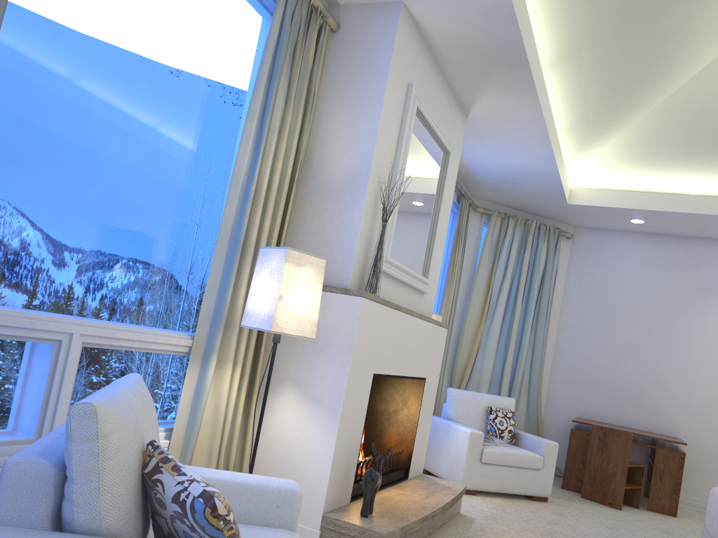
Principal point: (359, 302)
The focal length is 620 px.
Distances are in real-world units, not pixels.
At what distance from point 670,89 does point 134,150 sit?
13.6ft

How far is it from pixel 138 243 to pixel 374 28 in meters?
1.55

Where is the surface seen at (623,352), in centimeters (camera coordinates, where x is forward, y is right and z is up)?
(604, 257, -49)

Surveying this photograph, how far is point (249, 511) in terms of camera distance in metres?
1.77

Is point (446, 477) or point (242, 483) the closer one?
point (242, 483)

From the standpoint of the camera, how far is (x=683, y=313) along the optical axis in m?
5.88

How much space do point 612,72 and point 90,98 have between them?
11.3 feet

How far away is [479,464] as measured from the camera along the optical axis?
4.42 m

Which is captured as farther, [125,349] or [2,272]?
[125,349]

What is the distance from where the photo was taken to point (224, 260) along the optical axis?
8.19ft

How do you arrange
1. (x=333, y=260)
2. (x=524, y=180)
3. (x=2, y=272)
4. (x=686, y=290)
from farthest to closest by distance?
(x=686, y=290) > (x=524, y=180) > (x=333, y=260) > (x=2, y=272)

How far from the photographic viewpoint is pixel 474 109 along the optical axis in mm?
3938

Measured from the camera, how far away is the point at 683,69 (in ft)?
14.5

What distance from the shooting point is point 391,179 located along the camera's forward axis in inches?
120

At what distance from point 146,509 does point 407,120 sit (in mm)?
2299

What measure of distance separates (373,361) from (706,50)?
3361 millimetres

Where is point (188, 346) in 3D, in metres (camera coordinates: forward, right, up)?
(2.45, -0.67, -0.17)

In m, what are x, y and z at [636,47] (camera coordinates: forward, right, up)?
(3.93, 1.75, 1.61)

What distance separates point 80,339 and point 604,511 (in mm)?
4150

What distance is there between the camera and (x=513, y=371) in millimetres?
6029

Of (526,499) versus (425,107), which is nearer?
(425,107)

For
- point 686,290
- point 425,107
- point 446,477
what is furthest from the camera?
point 686,290

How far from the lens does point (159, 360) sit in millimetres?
2313
